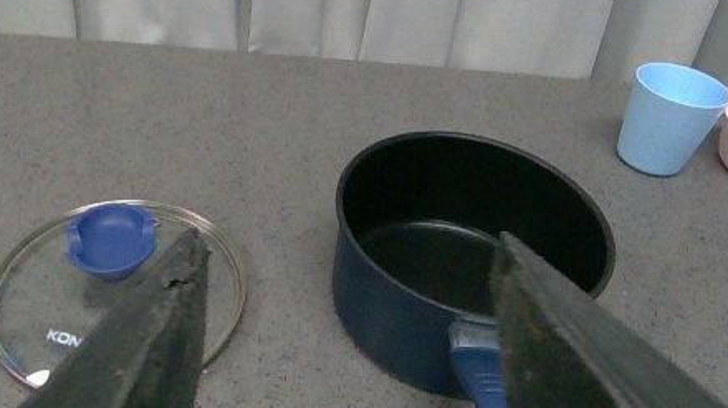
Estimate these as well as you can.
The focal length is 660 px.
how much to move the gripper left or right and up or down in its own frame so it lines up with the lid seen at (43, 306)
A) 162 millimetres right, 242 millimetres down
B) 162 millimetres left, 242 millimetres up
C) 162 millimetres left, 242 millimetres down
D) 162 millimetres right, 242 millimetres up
C)
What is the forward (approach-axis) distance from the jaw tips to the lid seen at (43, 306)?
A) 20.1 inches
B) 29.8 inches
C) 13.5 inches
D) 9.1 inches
D)
